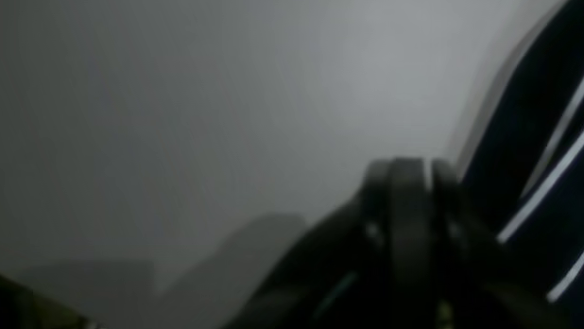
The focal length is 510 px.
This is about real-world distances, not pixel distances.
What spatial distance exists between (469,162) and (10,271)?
183 millimetres

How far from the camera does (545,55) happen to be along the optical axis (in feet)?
0.577

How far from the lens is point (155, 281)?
8.14 inches

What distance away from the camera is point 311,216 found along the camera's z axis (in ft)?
0.632

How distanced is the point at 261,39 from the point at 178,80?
0.119ft

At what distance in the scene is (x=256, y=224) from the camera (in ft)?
0.651

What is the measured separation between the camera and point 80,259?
0.217 meters

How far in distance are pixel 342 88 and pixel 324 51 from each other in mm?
16

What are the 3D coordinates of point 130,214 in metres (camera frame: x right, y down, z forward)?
(-0.060, 0.020, 0.214)

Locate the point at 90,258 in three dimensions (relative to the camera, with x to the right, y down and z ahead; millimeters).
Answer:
(-75, 37, 216)

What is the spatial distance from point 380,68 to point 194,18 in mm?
76

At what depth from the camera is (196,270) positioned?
203 millimetres

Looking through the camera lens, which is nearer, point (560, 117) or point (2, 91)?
point (560, 117)

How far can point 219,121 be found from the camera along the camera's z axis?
0.686ft

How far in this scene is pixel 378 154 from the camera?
18.9 cm

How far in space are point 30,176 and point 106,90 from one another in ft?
0.149

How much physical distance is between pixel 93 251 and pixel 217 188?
0.055m

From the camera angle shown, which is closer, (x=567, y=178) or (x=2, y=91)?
(x=567, y=178)

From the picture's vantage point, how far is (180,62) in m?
0.218

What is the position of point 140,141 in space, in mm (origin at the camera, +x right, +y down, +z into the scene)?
(-56, -8, 218)
